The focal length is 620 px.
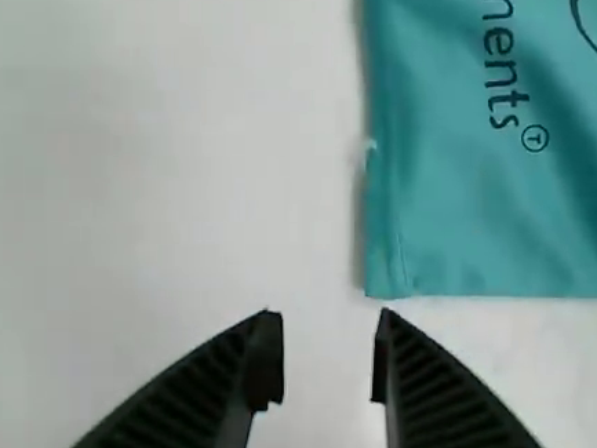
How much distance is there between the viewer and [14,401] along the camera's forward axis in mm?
317

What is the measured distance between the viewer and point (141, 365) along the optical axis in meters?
0.306

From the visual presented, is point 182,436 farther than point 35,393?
No

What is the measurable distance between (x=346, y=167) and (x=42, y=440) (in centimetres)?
20.5

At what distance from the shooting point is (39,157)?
318 millimetres

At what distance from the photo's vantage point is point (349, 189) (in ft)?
0.953

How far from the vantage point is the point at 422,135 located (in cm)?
27.7

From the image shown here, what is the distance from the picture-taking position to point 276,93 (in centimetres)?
29.9

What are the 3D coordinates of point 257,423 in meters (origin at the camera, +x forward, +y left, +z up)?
(0.294, 0.020, -0.095)

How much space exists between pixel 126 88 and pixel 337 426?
0.193 meters

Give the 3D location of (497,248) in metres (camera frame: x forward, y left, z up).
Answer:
(0.271, -0.087, -0.011)

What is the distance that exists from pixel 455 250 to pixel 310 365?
0.285ft

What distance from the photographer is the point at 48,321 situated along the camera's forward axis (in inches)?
12.42

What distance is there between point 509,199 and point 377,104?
0.074 metres

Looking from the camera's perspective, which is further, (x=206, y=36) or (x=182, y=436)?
(x=206, y=36)

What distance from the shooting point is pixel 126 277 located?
30.8 cm

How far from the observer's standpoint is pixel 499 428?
9.3 centimetres

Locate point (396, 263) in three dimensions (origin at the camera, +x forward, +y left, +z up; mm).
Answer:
(280, -44, -18)

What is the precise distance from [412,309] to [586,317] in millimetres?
75

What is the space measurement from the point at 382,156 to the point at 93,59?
15.2 cm

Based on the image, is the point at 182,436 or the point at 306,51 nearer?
the point at 182,436
